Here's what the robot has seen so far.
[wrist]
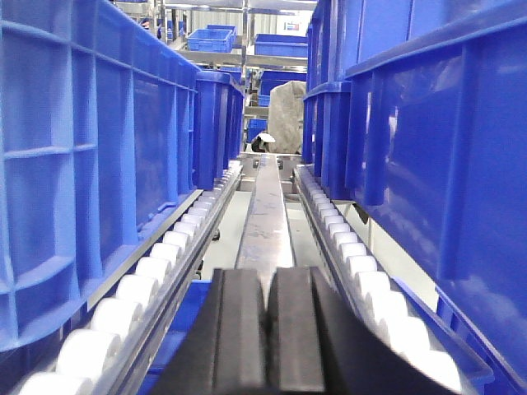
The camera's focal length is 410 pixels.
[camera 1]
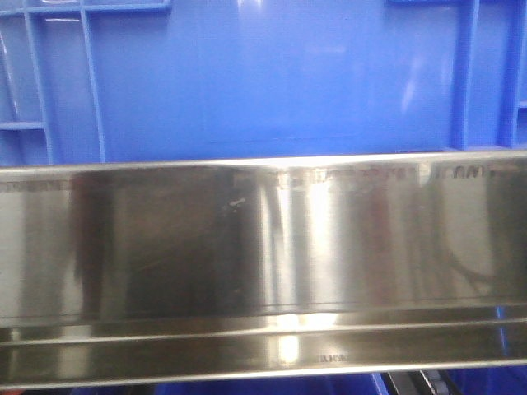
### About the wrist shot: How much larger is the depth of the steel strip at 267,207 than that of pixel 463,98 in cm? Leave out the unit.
32

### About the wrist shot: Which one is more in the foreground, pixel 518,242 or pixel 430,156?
pixel 518,242

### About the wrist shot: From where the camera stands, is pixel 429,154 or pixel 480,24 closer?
pixel 480,24

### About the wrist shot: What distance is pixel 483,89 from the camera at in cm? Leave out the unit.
22

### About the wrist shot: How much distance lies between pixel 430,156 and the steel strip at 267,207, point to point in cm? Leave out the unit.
29

